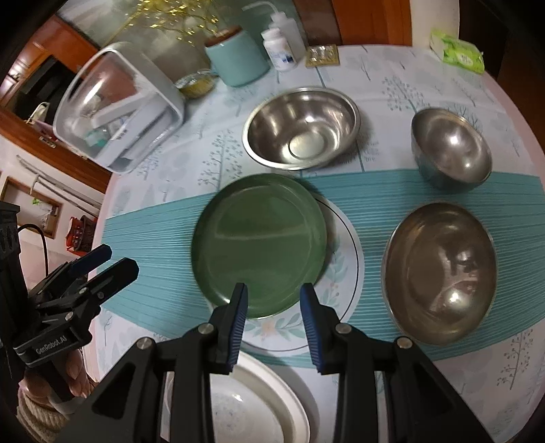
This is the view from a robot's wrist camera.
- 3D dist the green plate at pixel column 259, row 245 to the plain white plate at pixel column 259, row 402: 0.201 m
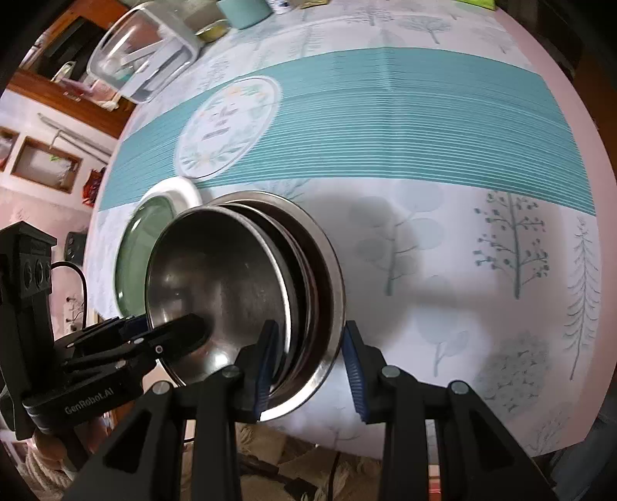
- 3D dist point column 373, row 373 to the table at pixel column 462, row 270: 0.132 m
